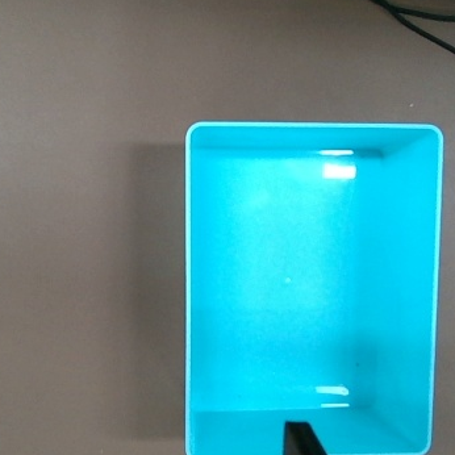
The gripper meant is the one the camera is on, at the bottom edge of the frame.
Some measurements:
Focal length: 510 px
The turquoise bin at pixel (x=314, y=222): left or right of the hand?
Right
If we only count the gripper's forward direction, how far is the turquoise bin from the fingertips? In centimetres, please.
About 41.2 cm
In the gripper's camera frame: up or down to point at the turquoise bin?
Up
